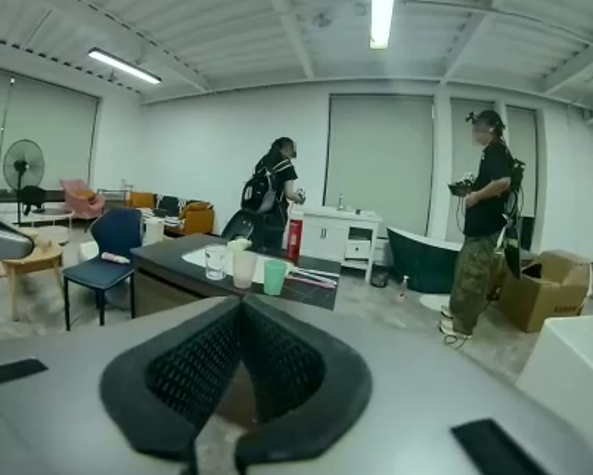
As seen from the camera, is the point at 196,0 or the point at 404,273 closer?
the point at 196,0

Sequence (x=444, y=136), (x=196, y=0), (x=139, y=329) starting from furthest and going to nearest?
1. (x=444, y=136)
2. (x=196, y=0)
3. (x=139, y=329)

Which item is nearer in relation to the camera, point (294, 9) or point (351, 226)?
point (294, 9)

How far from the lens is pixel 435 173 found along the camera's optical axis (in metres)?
2.932

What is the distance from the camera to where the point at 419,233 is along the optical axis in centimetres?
323.4

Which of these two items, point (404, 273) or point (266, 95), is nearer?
point (404, 273)

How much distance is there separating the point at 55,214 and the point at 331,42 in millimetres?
4791

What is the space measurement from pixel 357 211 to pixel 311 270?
2423 millimetres

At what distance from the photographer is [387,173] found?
315.2 centimetres

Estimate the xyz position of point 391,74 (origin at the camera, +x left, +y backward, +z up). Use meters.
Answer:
(-1.443, -2.558, 2.141)

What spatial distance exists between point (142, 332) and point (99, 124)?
5043mm

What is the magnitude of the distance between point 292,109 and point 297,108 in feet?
0.243

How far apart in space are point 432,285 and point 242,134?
3452mm

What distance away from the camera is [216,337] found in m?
0.090

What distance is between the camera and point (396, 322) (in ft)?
6.614

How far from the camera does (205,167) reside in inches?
141.25

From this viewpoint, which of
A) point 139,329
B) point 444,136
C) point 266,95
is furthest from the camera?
point 266,95

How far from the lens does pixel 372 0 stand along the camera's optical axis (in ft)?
3.669

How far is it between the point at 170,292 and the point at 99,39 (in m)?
3.447

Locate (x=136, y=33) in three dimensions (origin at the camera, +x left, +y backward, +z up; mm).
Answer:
(1874, -1524, 2462)

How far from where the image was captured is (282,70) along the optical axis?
2.844m

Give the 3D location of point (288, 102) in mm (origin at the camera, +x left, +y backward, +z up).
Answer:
(55, -3119, 2107)

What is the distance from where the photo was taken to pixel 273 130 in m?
3.252
